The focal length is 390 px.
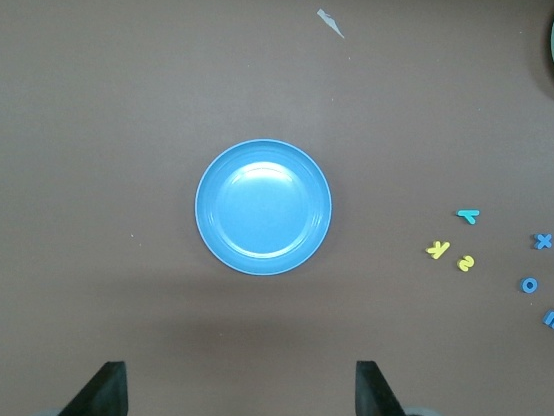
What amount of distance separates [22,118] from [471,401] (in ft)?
2.712

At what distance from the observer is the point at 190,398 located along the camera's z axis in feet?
1.939

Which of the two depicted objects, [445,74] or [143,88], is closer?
[143,88]

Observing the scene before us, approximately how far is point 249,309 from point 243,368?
0.314 feet

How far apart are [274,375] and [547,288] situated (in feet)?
1.530

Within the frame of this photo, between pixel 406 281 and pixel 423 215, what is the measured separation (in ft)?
0.352

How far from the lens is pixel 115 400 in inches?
5.31

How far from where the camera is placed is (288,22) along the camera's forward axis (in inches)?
22.71

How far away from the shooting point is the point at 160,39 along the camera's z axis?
561 mm

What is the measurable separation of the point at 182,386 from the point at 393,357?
338 mm

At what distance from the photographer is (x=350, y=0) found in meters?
0.583

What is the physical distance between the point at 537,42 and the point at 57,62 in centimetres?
71.8

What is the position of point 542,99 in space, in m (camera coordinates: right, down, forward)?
(0.414, -0.169, 0.618)

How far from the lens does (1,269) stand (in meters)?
0.556

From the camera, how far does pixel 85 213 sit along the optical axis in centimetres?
56.3

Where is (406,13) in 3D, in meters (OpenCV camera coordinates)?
(0.193, -0.290, 0.591)

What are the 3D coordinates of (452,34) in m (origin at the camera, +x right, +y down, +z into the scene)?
(0.265, -0.262, 0.599)

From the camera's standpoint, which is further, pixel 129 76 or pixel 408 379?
pixel 408 379

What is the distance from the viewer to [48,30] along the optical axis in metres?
0.547

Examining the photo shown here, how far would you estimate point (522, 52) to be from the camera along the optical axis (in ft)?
2.004

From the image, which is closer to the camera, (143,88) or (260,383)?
(143,88)
